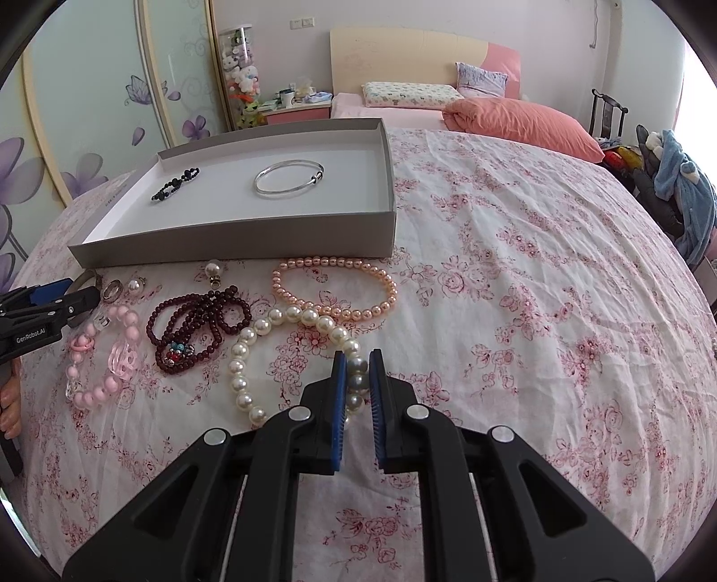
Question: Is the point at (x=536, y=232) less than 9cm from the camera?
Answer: no

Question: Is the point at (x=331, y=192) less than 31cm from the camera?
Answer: yes

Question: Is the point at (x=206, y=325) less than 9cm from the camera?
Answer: no

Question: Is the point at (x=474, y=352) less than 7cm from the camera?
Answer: no

